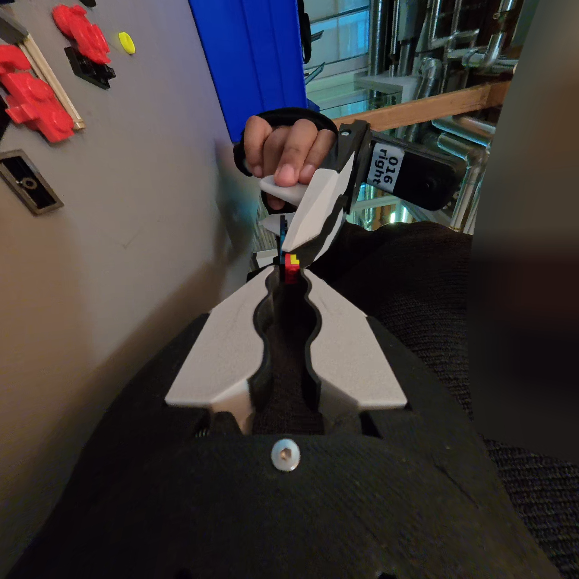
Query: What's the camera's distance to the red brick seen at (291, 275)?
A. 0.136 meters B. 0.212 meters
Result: A. 0.136 meters
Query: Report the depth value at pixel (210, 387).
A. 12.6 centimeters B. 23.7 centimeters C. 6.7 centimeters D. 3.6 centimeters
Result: C. 6.7 centimeters
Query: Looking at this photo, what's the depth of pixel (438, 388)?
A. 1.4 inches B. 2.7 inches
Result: B. 2.7 inches
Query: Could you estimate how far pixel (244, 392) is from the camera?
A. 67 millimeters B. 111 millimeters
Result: A. 67 millimeters
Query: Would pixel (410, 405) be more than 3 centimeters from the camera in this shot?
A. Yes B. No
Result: A. Yes
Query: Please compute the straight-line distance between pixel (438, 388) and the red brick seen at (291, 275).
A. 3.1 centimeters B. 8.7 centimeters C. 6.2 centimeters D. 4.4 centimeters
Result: B. 8.7 centimeters
